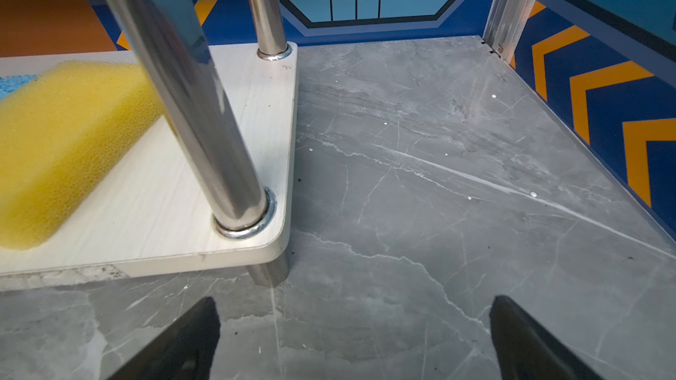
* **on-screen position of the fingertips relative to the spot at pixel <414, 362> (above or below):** above
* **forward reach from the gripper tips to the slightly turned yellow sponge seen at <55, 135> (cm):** 6.4
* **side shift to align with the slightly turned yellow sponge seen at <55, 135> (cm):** 14.4 left
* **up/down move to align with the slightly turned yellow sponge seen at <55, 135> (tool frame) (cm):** 3.4 up
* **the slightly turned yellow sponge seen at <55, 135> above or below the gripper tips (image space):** above
